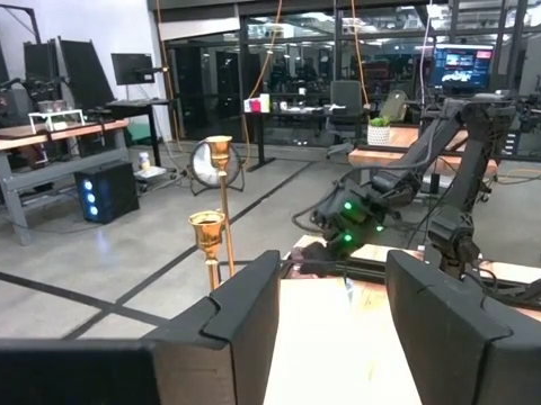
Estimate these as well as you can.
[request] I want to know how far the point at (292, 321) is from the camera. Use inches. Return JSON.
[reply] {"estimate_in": 19.3}
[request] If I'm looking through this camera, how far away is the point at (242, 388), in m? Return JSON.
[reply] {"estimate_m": 0.066}
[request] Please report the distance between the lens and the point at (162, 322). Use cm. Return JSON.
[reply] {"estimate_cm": 197.7}
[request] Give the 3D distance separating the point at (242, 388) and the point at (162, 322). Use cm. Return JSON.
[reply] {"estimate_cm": 208.0}
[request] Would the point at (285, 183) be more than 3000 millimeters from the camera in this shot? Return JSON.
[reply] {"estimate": true}
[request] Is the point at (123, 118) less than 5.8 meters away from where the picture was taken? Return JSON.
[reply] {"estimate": true}
